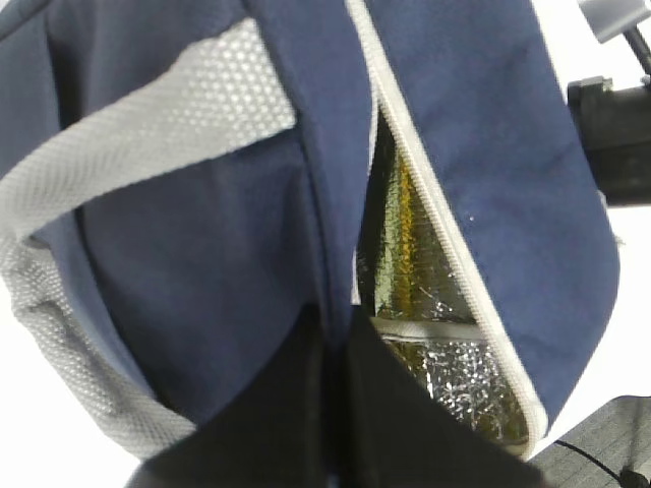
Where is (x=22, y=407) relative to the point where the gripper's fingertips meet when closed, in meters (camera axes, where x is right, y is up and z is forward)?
(-0.154, -0.059, 0.133)

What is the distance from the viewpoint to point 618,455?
127.8 cm

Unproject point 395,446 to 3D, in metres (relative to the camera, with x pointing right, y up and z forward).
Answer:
(0.009, -0.028, 0.064)

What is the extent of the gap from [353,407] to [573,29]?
0.38 metres

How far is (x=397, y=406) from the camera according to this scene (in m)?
0.08

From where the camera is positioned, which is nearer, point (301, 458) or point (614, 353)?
point (301, 458)

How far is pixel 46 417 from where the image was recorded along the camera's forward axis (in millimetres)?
257

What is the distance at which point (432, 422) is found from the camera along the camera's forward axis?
71 millimetres

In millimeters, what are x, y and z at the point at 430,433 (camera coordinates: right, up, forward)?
(14, -28, 68)

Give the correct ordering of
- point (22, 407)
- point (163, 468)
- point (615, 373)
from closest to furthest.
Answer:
1. point (163, 468)
2. point (22, 407)
3. point (615, 373)

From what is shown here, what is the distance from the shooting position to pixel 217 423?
0.225 ft

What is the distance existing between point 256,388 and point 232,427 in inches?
0.48

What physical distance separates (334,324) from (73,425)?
0.720ft

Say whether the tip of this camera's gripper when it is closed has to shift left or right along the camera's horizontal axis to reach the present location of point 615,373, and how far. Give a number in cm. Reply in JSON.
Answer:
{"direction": "right", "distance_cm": 21.4}

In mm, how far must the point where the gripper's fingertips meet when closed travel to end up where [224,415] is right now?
52

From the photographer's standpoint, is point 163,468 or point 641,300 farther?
point 641,300

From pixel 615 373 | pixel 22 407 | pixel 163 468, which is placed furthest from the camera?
pixel 615 373

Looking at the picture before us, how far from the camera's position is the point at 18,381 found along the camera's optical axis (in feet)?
0.83

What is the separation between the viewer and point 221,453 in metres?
0.06

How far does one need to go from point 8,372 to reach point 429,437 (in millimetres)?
257

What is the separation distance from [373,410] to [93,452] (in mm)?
246

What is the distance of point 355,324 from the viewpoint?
0.10 m

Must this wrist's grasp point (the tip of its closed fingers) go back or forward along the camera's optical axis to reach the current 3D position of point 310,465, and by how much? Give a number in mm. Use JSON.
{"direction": "back", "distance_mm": 63}

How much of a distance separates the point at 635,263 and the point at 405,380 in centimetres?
38.0

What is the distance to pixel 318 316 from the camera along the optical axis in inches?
4.27

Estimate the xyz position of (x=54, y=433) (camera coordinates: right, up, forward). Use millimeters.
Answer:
(-138, -105, 258)
